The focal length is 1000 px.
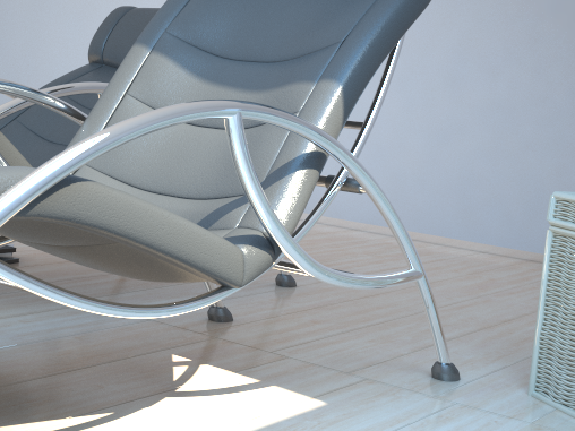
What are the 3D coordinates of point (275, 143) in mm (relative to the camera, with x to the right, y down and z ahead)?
(-24, -150, 2086)

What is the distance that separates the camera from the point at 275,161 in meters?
2.05

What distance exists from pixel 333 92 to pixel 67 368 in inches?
36.5

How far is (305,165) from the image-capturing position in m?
2.02

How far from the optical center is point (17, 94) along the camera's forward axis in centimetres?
231

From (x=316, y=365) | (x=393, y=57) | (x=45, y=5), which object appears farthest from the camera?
(x=45, y=5)

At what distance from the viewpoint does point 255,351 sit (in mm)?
2684

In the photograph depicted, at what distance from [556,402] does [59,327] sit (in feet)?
4.38

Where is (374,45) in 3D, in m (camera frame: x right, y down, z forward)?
(0.19, -0.36, 2.14)

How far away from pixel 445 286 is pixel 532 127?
1185 millimetres

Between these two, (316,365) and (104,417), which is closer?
(104,417)

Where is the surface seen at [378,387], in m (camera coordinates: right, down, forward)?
(0.22, 0.42, 2.43)

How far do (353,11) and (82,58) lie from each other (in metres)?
4.48

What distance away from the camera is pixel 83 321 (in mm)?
2865

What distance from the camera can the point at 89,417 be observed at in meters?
2.07

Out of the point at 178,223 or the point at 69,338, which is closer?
the point at 178,223

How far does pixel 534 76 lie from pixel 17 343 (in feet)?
9.50

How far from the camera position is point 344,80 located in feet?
6.87

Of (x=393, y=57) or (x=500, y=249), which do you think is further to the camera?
(x=500, y=249)

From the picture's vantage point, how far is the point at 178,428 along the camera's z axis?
2.05m

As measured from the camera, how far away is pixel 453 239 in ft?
16.1

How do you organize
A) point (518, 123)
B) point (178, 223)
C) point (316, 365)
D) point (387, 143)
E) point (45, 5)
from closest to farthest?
1. point (178, 223)
2. point (316, 365)
3. point (518, 123)
4. point (387, 143)
5. point (45, 5)

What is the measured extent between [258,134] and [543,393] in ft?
3.14
